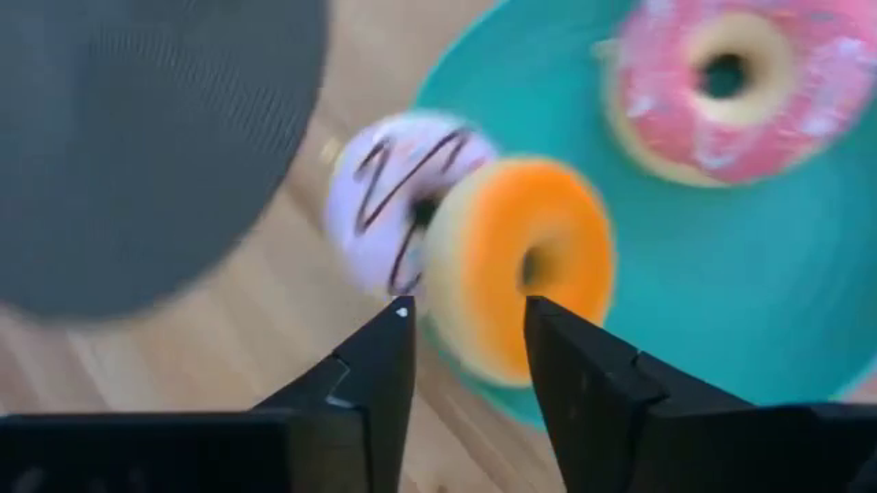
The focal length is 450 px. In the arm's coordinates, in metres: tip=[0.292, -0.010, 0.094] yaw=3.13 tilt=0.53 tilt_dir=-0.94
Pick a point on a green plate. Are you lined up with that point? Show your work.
Green plate: at (768, 260)
Spot straight below the gripper: (500, 310)
Gap right in the picture: about 0.092 m
Gap up in the picture: about 0.015 m
Picture right, in the arm's axes = (cos(yaw), sin(yaw)) = (cos(3.13), sin(3.13)) = (-1.000, 0.012)
Picture up, in the arm's axes = (-sin(yaw), cos(yaw)) = (-0.012, -1.000)
Move = gap right * picture right + gap up * picture up = 0.092 * (-1.000, 0.012) + 0.015 * (-0.012, -1.000) = (-0.092, -0.014) m
New position = tip + move = (0.292, -0.010) + (-0.092, -0.014) = (0.200, -0.024) m
Distance to move = sqrt((-0.092)^2 + (-0.014)^2) = 0.093 m
Lined up (within 0.02 m)? 0.093 >= 0.02, so no
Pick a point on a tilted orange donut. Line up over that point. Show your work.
Tilted orange donut: at (521, 267)
Spot straight below the gripper: (500, 310)
Gap right in the picture: about 0.004 m
Gap up in the picture: about 0.012 m
Picture right, in the arm's axes = (cos(yaw), sin(yaw)) = (cos(3.13), sin(3.13)) = (-1.000, 0.012)
Picture up, in the arm's axes = (-sin(yaw), cos(yaw)) = (-0.012, -1.000)
Move = gap right * picture right + gap up * picture up = 0.004 * (-1.000, 0.012) + 0.012 * (-0.012, -1.000) = (-0.004, -0.012) m
New position = tip + move = (0.292, -0.010) + (-0.004, -0.012) = (0.288, -0.022) m
Distance to move = sqrt((-0.004)^2 + (-0.012)^2) = 0.013 m
Lined up to begin with (within 0.02 m)? 0.013 < 0.02, so yes
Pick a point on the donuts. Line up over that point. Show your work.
Donuts: at (472, 240)
Spot straight below the gripper: (500, 310)
Gap right in the picture: about -0.007 m
Gap up in the picture: about 0.020 m
Picture right, in the arm's axes = (cos(yaw), sin(yaw)) = (cos(3.13), sin(3.13)) = (-1.000, 0.012)
Picture up, in the arm's axes = (-sin(yaw), cos(yaw)) = (-0.012, -1.000)
Move = gap right * picture right + gap up * picture up = -0.007 * (-1.000, 0.012) + 0.020 * (-0.012, -1.000) = (0.007, -0.020) m
New position = tip + move = (0.292, -0.010) + (0.007, -0.020) = (0.299, -0.030) m
Distance to move = sqrt(0.007^2 + (-0.020)^2) = 0.021 m
Lined up to begin with (within 0.02 m)? 0.021 >= 0.02, so no
